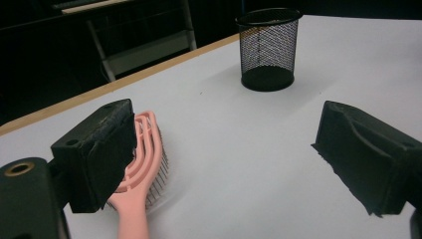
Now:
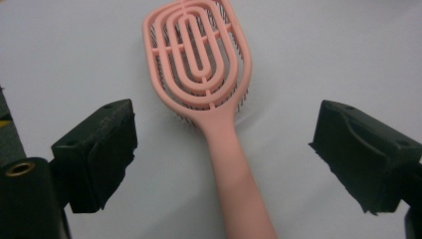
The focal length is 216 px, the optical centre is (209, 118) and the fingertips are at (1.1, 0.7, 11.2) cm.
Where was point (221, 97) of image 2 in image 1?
[136, 180]
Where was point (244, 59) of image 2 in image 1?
[154, 150]
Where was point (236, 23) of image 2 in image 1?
[154, 127]
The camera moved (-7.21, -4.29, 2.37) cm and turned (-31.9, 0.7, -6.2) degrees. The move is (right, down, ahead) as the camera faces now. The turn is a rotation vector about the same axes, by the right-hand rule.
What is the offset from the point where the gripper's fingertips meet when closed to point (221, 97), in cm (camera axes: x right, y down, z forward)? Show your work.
In image 1: (136, 180)
Lens distortion: small
Without the rotation = (136, 180) rotated by (31.9, -0.7, 6.2) degrees = (133, 48)
Shift in x = 133 − 221 = -88 px
Pixels from centre = 133 − 209 = -76 px
Depth = (focal length × move right − pixels from centre × move ahead) / shift = (216 × (-7.21) − (-76) × 2.37) / (-88) = (-1557.36 − (-180.12)) / (-88) = -1377.24 / (-88) = 15.7 cm
Right of the camera = (x − centre x) × depth / focal length = (221 − 209) × 15.7 / 216 = 0.9 cm
Down from the camera = (y − centre y) × depth / focal length = (97 − 118) × 15.7 / 216 = -1.5 cm
From the fingertips = (right, down, depth) − fingertips = (0.9, -1.5, 15.7) − (1.1, 0.7, 11.2) = (-0.2, -2.2, 4.5) cm
Would the fingertips close on that exact spot? no
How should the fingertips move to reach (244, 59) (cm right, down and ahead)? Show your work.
In image 1: (154, 150)
Lens distortion: small
Without the rotation = (154, 150) rotated by (31.9, -0.7, 6.2) degrees = (150, 17)
Shift in x = 150 − 244 = -94 px
Pixels from centre = 150 − 209 = -59 px
Depth = (focal length × move right − pixels from centre × move ahead) / shift = (216 × (-7.21) − (-59) × 2.37) / (-94) = (-1557.36 − (-139.83)) / (-94) = -1417.53 / (-94) = 15.1 cm
Right of the camera = (x − centre x) × depth / focal length = (244 − 209) × 15.1 / 216 = 2.4 cm
Down from the camera = (y − centre y) × depth / focal length = (59 − 118) × 15.1 / 216 = -4.1 cm
From the fingertips = (right, down, depth) − fingertips = (2.4, -4.1, 15.1) − (1.1, 0.7, 11.2) = (1.3, -4.8, 3.9) cm
Would the fingertips close on that exact spot? no
